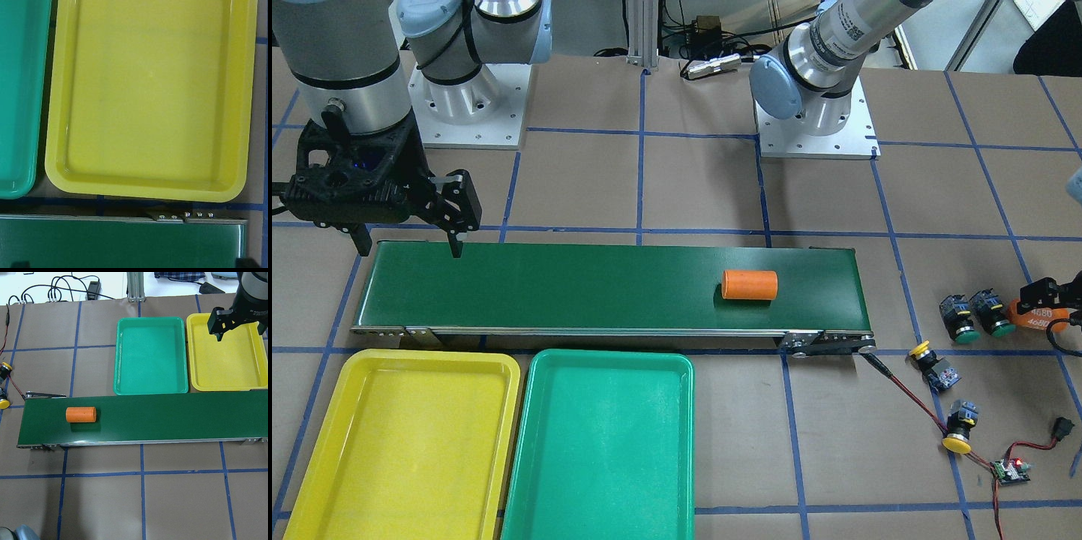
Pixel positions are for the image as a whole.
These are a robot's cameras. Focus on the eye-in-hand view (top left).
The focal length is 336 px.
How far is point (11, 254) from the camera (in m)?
0.375
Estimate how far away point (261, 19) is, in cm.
47.9
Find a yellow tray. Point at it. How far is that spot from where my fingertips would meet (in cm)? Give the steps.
Where the fingertips would meet: pixel (130, 266), depth ≈ 16.0 cm
Yellow tray: pixel (151, 82), depth ≈ 46.0 cm
Forward = object depth - fingertip depth = 46.0 - 16.0 = 30.0 cm
Right of the fingertips ≈ 5.1 cm
Down from the fingertips ≈ -14.5 cm
Straight-line distance = √(forward² + right² + down²) = √(30.0² + 5.1² + (-14.5)²) = 33.7 cm
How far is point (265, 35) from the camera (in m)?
0.479
